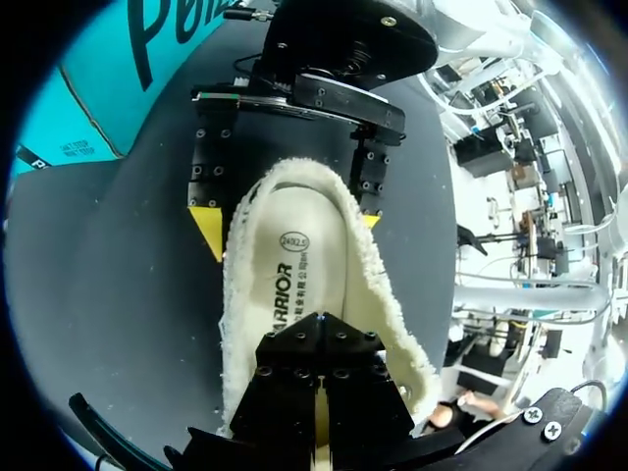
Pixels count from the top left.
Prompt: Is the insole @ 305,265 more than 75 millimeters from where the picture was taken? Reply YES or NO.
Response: YES

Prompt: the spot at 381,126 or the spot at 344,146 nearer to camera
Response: spot at 381,126

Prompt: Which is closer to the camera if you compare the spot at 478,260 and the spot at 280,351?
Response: spot at 280,351

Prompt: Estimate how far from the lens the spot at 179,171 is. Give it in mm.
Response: 118

